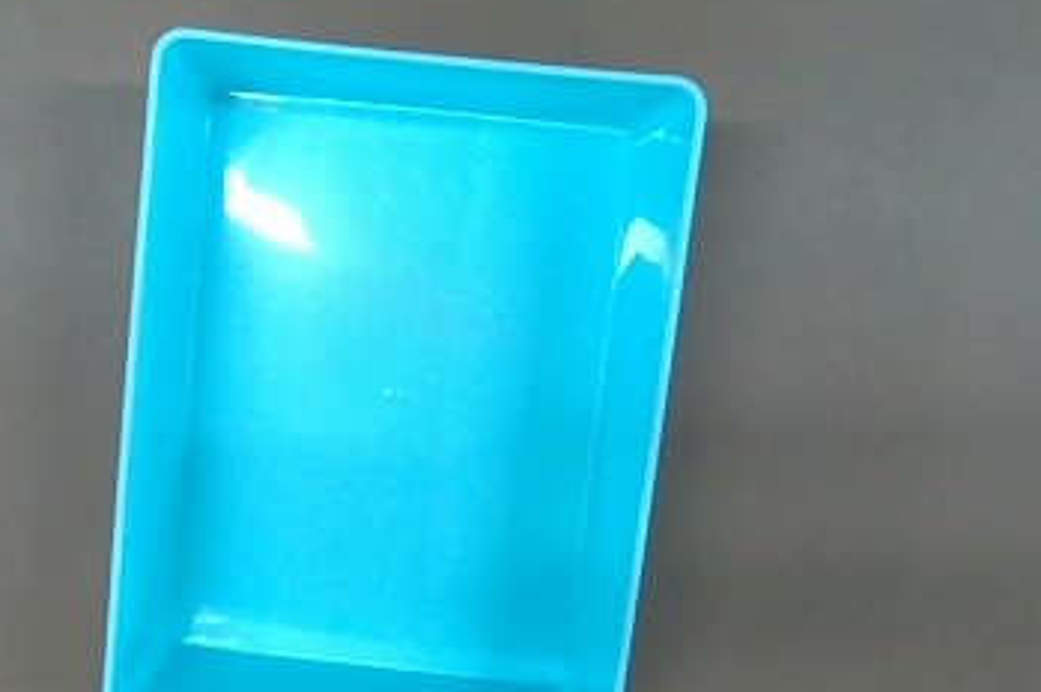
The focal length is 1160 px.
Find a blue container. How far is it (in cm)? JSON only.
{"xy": [413, 260], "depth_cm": 60.7}
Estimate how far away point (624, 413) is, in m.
0.568
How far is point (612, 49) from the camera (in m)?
0.590
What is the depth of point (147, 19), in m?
0.593
